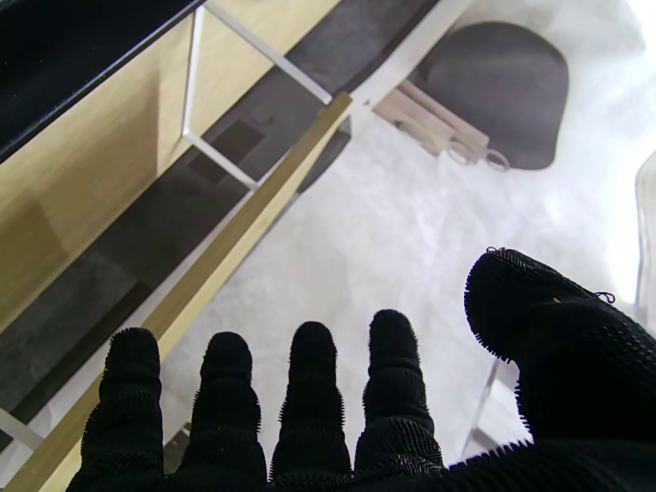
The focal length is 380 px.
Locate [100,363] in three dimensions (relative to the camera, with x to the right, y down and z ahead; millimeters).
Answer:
(-251, 130, 409)

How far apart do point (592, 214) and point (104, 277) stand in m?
0.83

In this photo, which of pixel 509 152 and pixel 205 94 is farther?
pixel 509 152

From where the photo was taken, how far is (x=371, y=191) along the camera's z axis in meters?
0.60

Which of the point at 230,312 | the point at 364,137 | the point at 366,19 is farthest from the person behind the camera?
the point at 366,19

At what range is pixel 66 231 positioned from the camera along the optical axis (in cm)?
38.7

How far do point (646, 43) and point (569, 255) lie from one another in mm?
508

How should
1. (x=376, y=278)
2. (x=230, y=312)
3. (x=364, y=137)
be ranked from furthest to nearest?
(x=364, y=137) > (x=376, y=278) > (x=230, y=312)

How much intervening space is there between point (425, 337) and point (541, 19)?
702 mm

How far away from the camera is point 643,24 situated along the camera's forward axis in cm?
78.9

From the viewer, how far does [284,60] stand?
13.62 inches

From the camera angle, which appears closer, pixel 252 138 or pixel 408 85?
pixel 252 138

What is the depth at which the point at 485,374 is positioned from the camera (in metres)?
0.54

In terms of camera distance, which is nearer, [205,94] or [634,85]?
[205,94]

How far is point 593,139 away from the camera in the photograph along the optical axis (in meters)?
0.82

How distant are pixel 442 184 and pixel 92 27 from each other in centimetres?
56.2

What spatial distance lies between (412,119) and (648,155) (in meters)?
0.56

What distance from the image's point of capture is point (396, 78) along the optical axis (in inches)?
29.21

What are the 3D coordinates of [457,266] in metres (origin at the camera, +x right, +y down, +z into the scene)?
(0.202, 0.033, 0.602)

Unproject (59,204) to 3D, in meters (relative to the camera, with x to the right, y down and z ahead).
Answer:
(-0.252, -0.039, 0.347)

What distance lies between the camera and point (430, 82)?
767mm

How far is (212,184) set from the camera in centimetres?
52.2

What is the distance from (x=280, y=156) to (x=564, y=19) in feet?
2.24
